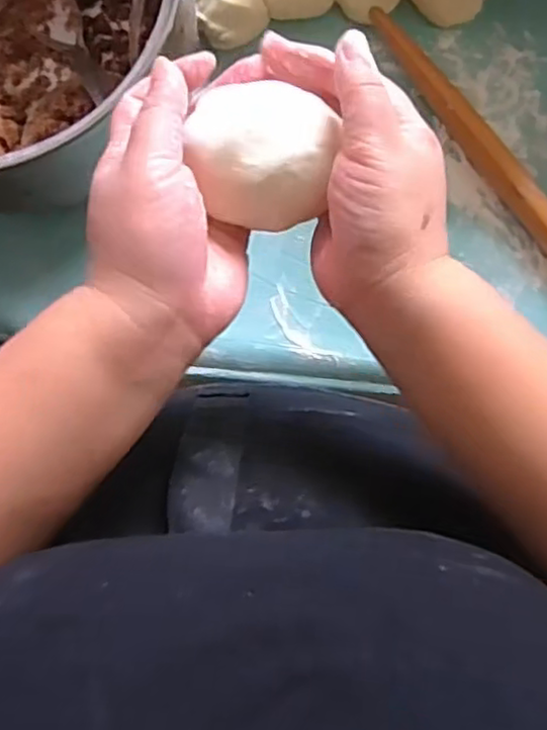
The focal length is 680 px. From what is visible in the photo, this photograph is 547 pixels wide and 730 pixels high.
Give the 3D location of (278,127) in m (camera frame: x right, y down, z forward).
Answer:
(0.003, -0.103, 0.286)

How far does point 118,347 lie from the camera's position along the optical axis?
0.271m

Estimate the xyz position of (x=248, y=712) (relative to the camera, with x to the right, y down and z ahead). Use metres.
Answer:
(-0.006, 0.092, 0.194)

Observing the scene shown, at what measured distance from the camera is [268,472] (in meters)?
0.334

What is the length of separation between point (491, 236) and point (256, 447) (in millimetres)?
284

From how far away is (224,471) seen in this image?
33.2 cm

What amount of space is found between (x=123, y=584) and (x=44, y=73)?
42.2 centimetres

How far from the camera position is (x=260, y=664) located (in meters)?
0.202

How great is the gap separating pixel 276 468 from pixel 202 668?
14.1cm

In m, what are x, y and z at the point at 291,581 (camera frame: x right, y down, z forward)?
(0.007, 0.067, 0.223)

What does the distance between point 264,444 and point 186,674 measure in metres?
0.161

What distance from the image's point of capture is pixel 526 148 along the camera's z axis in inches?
20.15

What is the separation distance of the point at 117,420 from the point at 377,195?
139 mm

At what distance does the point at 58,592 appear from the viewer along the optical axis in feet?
0.748

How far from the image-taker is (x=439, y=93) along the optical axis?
48.9 cm

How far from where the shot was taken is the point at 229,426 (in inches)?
14.58

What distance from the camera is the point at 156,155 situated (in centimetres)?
26.4

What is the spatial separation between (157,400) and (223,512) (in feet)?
0.198
